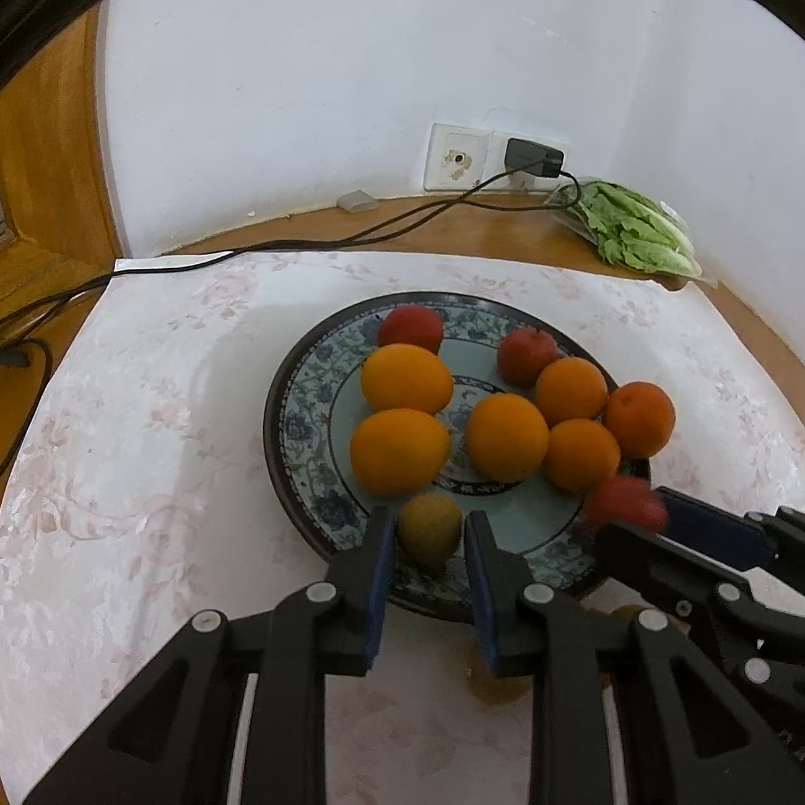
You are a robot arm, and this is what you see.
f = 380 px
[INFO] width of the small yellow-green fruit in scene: 2cm
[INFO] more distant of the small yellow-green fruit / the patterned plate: the patterned plate
